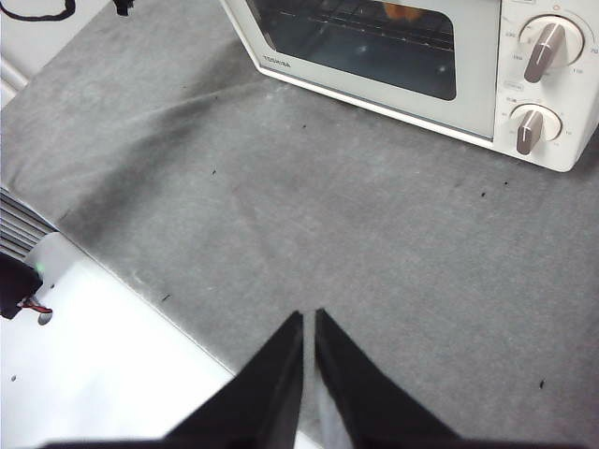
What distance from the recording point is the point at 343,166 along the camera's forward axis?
1.495 ft

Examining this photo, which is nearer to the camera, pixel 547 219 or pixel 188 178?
pixel 547 219

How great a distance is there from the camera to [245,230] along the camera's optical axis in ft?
1.499

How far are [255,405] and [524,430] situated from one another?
0.299m

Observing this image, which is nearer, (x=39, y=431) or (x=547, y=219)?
(x=547, y=219)

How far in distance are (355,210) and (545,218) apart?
0.548 feet

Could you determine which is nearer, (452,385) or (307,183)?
(452,385)

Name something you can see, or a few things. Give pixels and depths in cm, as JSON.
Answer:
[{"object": "oven", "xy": [469, 94], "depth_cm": 34.3}]

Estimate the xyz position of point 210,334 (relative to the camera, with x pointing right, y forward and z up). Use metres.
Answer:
(-0.094, 0.411, -0.108)

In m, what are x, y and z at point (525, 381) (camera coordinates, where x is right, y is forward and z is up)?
(0.160, 0.312, -0.116)

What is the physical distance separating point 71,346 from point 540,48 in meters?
0.498

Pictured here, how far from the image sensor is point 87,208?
0.553 metres

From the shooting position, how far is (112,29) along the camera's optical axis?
0.758 m

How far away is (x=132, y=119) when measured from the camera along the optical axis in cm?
61.5

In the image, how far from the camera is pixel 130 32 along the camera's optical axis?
0.732m

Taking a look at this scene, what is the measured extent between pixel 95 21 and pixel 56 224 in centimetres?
45.2

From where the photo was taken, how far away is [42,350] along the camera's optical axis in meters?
0.464

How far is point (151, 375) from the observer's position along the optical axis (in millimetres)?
410
